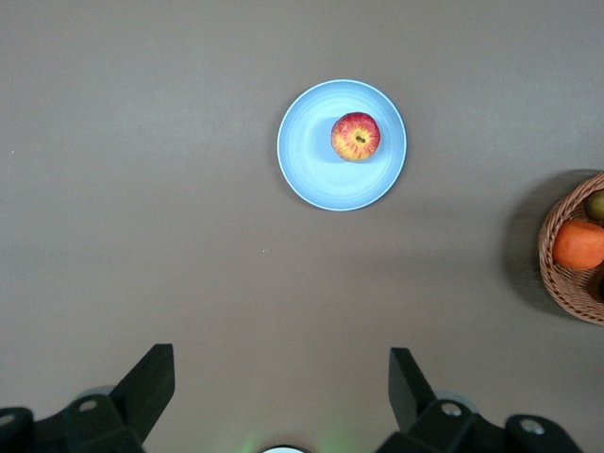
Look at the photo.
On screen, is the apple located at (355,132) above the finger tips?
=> Yes.
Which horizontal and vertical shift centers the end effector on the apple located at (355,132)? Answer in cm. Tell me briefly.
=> 8.2 centimetres right and 17.0 centimetres up to line up with the apple located at (355,132).
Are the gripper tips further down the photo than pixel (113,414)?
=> No.
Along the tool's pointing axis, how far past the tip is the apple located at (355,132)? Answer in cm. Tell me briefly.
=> Roughly 37.6 centimetres.
